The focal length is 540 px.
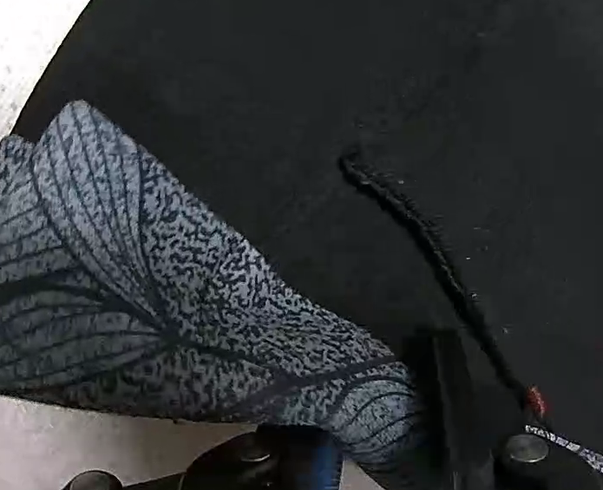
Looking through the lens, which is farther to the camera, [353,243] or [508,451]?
[353,243]

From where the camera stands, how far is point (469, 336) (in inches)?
5.86

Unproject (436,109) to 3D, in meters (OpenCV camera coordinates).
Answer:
(0.037, -0.037, 0.141)

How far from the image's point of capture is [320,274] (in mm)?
133

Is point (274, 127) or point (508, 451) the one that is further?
point (274, 127)

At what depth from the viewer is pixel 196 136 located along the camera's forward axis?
0.393 ft

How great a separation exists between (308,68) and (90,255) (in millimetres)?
67

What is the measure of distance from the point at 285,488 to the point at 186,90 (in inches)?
3.40

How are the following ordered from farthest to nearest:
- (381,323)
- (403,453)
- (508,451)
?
(381,323) > (403,453) > (508,451)

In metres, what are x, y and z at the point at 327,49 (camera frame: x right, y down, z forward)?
(0.006, -0.048, 0.127)

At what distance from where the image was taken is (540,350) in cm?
16.2

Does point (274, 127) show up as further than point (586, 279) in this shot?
No

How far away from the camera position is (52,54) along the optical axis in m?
0.114

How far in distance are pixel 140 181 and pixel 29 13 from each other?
0.183ft

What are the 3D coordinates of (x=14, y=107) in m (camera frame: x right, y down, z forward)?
(-0.071, -0.031, 0.113)

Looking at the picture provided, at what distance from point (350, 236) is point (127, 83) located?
66 mm

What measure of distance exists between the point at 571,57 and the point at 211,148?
13.4 centimetres

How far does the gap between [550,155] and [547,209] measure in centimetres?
1.8

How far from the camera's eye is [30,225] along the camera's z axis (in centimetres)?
10.4

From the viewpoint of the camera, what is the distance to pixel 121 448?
13.7cm

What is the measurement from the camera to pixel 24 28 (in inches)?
4.44

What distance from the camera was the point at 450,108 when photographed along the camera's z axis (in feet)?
0.474

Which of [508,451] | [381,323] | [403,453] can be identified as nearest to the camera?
[508,451]
